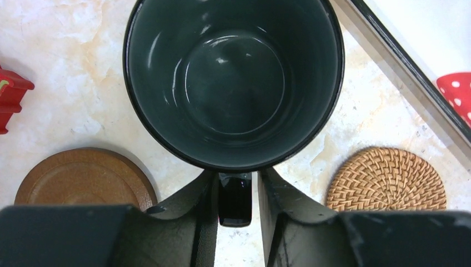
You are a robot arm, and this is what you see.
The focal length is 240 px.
Prompt: Out of the red packet seen at (x=11, y=97) and the dark green cup seen at (x=233, y=83), which is closer to the end effector?
Response: The dark green cup

Prompt: Estimate how much forward motion is left before the fingertips come level with the tan woven coaster seen at (x=386, y=178). A rough figure will do.
Response: 16 millimetres

Prompt: Is the tan woven coaster seen at (x=386, y=178) located on the left relative to the gripper in this image?
Response: No

